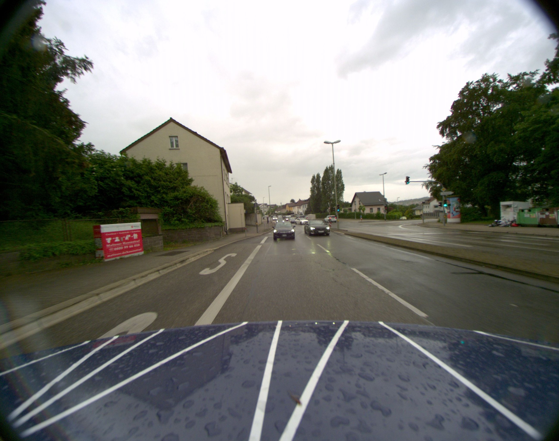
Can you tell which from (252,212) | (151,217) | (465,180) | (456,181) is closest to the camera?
(151,217)

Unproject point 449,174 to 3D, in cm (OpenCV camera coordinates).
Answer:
(2082, -597, 2417)

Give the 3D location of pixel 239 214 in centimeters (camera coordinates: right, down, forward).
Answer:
(-550, -105, 2612)

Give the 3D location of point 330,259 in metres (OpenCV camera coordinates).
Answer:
(2.01, 1.46, 7.89)

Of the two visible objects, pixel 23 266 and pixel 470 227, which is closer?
pixel 23 266

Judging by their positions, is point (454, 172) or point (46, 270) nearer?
point (46, 270)

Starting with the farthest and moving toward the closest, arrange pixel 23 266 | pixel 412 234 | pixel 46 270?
pixel 412 234
pixel 46 270
pixel 23 266

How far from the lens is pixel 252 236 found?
20.4m

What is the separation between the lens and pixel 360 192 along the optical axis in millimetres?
69741

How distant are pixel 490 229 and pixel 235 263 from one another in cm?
2211

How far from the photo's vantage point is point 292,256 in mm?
9021

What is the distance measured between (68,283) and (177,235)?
32.7 ft

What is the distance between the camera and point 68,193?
28.5ft

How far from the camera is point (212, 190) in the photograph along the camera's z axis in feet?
68.1

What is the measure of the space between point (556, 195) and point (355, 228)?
653 inches

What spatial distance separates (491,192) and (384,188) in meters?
21.8

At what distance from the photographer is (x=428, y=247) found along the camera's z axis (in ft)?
30.0

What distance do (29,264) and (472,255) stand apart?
50.1 ft

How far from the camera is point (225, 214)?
21.1m

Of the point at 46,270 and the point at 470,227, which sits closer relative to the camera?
the point at 46,270

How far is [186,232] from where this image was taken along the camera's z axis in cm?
1537

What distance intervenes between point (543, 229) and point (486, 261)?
15.7 m

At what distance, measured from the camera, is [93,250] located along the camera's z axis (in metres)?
8.19
